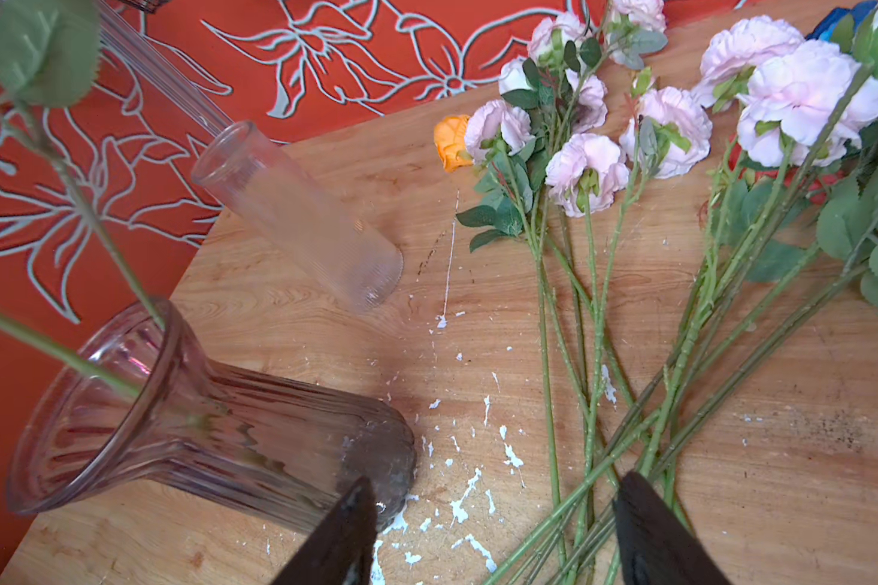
Question: Would the pale pink sheaf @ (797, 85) need a longer hook than the orange bloom to pull it in to the camera?
A) yes
B) no
Answer: B) no

Question: Would it be accurate to say the orange bloom is farther from the camera than the pale pink sheaf?
A) yes
B) no
Answer: A) yes

Question: If the image is turned a quarter turn clockwise, does the pale pink sheaf end up higher or lower than the vase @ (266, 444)?
A) higher
B) lower
Answer: B) lower

Question: Which is safer from a crop that removes the top part of the photo, the vase or the orange bloom?
A) the orange bloom
B) the vase
Answer: B) the vase

Question: Numbering the items starting from the image's left edge, which gets number 1, the pale pink sheaf or the orange bloom?
A) the pale pink sheaf
B) the orange bloom
Answer: B) the orange bloom

Question: To tow the vase further from the centre of the photo, which side of it should the rope be tied to, right or left?
A) right
B) left
Answer: B) left

